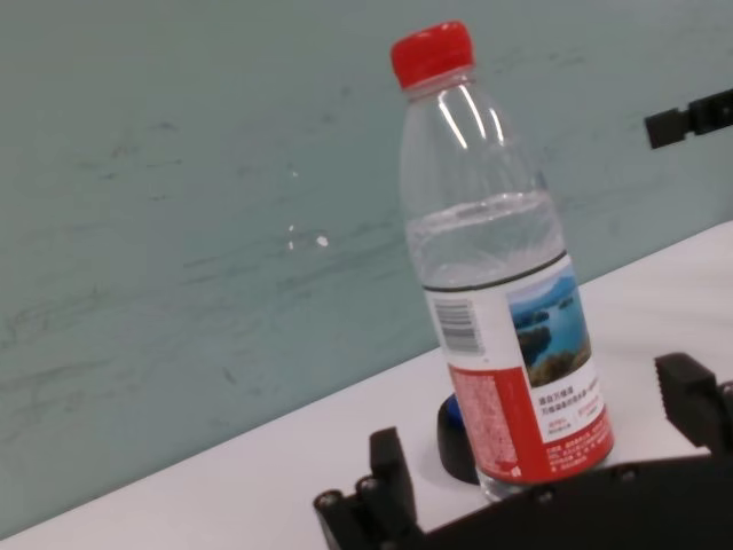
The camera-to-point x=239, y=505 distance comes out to 43.5cm.
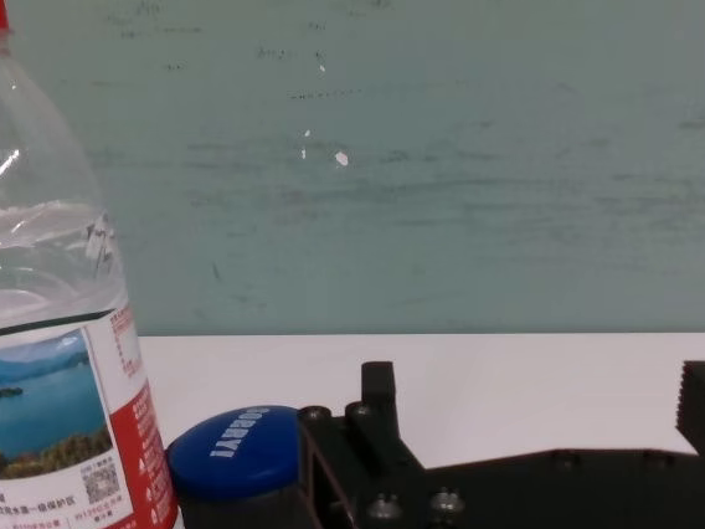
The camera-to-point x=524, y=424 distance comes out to 37.5cm.
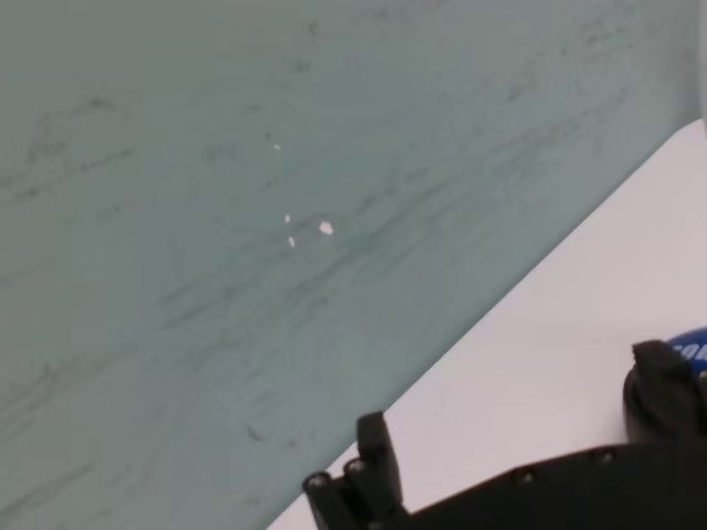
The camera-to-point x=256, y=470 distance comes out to 38.4cm.
